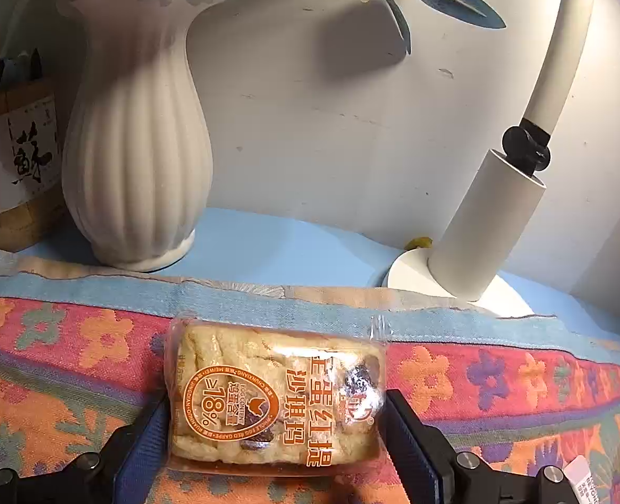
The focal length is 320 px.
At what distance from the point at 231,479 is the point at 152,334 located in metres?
0.07

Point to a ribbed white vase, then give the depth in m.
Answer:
(136, 149), 0.132 m

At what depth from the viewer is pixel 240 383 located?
0.09 metres

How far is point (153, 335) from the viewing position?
0.418ft

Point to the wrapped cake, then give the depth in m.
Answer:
(275, 396), 0.088 m

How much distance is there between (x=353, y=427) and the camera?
0.09 meters

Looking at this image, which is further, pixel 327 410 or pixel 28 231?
pixel 28 231

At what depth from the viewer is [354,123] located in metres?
0.23

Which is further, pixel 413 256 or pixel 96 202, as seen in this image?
pixel 413 256

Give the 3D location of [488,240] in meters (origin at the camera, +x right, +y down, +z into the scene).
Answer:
(0.117, -0.012, 0.190)

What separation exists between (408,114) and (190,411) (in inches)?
9.21

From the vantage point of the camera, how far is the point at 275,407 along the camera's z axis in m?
0.09

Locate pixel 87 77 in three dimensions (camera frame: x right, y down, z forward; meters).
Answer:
(-0.105, -0.095, 0.116)

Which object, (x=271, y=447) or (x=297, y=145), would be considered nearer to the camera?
(x=271, y=447)

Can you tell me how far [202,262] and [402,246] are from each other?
178 millimetres

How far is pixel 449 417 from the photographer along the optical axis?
5.06 inches

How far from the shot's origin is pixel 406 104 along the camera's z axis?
21.6cm

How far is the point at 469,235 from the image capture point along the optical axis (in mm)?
197

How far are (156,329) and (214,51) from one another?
184 millimetres
